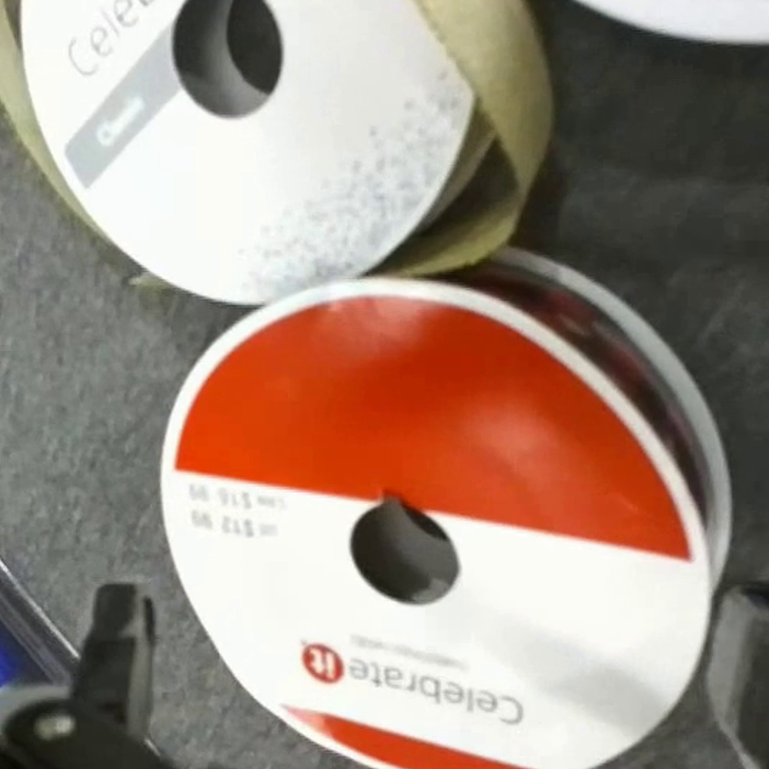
**Quick one: depth of the red-and-white spool @ (477,527)? Report lengths in centimeters. Reply in plain English.**
The camera depth at the red-and-white spool @ (477,527) is 17.4 centimetres.

**Is the breadth of the red-and-white spool @ (477,527) smaller than 5 centimetres?**
no

**need distance the tan-ribbon spool @ (300,162) to the red-and-white spool @ (477,527)
Report lengths in centimeters. Reply in plain English.**
The real-world distance between the tan-ribbon spool @ (300,162) and the red-and-white spool @ (477,527) is approximately 6.6 centimetres.

